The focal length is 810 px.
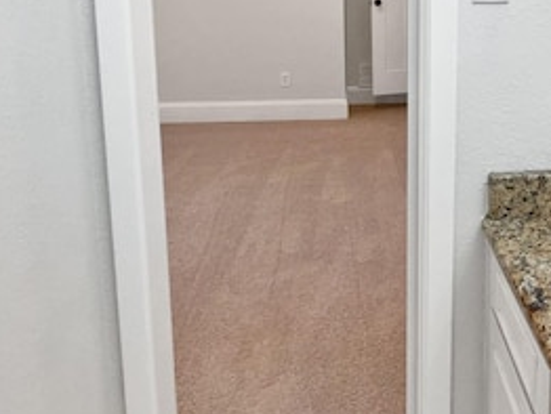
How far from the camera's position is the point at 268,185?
211 inches

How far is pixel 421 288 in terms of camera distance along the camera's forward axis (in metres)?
1.83

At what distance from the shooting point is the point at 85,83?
1.66 meters

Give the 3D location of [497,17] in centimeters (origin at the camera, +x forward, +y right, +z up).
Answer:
(164, 45, 38)

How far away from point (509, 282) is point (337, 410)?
3.89 ft

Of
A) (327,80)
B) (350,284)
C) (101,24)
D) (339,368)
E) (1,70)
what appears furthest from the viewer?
(327,80)

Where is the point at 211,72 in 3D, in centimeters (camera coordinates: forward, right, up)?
(795, -60, 128)

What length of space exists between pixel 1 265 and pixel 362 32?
301 inches

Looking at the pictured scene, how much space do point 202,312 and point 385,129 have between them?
427 centimetres

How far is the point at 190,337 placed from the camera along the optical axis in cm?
308

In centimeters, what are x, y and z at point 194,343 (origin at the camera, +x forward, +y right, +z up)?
(302, -30, -52)

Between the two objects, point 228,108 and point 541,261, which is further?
point 228,108

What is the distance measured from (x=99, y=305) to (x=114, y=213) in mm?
200

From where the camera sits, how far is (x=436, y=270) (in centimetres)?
175

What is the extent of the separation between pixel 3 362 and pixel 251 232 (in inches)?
124

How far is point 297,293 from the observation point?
3.50 meters

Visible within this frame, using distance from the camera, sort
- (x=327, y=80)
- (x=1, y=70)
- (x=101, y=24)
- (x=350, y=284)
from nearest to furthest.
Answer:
1. (x=1, y=70)
2. (x=101, y=24)
3. (x=350, y=284)
4. (x=327, y=80)

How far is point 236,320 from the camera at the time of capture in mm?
3227

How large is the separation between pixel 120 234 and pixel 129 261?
0.06m

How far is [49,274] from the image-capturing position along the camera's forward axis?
147 centimetres

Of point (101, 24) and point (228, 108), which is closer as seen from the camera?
point (101, 24)

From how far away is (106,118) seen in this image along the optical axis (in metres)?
1.70

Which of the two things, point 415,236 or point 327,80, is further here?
point 327,80
